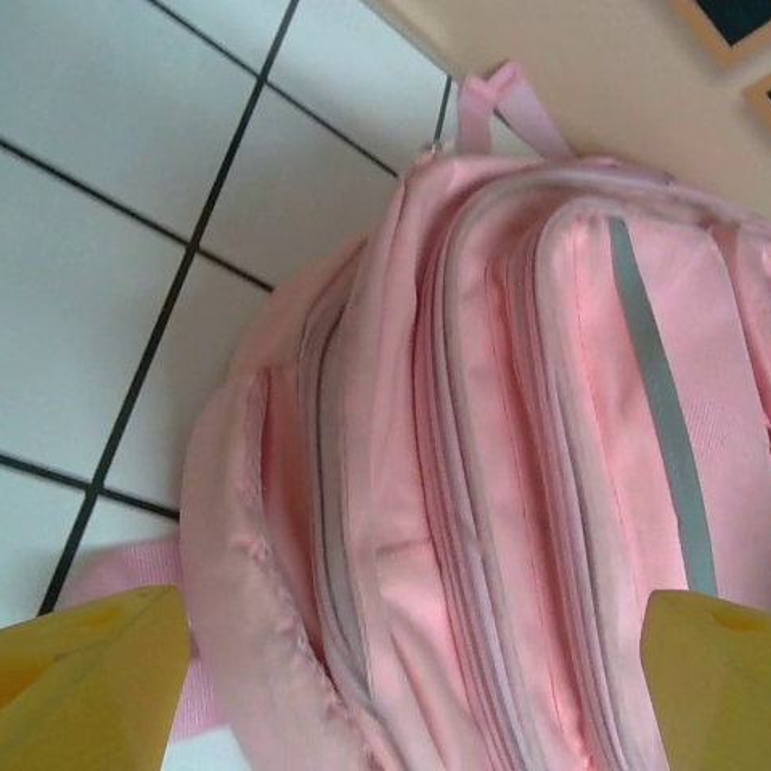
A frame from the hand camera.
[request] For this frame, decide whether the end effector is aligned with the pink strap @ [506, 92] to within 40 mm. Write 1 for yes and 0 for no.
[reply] 0
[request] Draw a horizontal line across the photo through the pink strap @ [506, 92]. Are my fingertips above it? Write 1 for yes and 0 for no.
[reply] 0
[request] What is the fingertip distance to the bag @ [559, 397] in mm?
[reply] 122 mm
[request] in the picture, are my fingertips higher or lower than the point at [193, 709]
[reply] higher
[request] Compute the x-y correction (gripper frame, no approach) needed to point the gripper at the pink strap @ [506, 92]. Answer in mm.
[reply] 62 mm to the right, 63 mm up
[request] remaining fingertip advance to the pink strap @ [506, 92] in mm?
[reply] 380 mm
